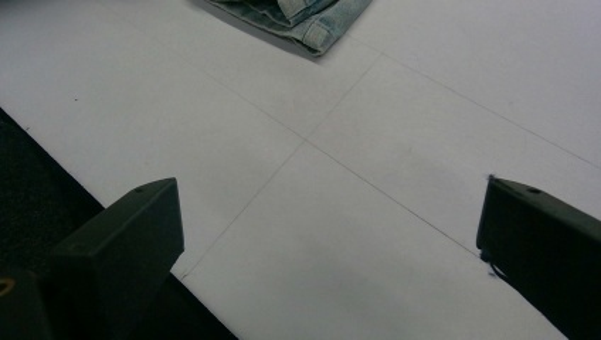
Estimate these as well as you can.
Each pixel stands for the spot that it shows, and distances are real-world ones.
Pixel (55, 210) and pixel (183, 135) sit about 8.7 cm from each other.
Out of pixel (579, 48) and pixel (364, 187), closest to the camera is pixel (364, 187).
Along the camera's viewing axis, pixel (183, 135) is 20.0 cm out.
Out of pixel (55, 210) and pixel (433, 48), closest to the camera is pixel (55, 210).
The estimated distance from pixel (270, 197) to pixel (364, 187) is 5.6 cm.
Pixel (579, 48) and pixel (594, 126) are 6.8 cm apart.
